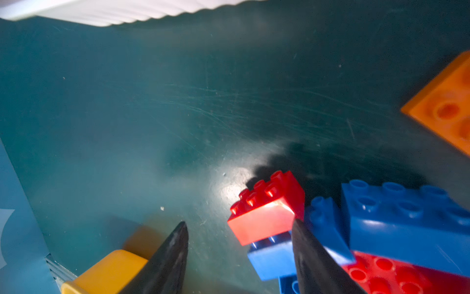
Prompt: Suppose the robot is aiming for the blue brick located at column 410, row 226 but is positioned above the red block located at column 268, row 207 by mistake. To fix this, should it move right or left?
Response: right

Prompt: Which way, left or right, would the red block located at column 268, row 207 travel in the picture if someone kicked it straight at the blue brick located at column 410, row 226?
Response: right

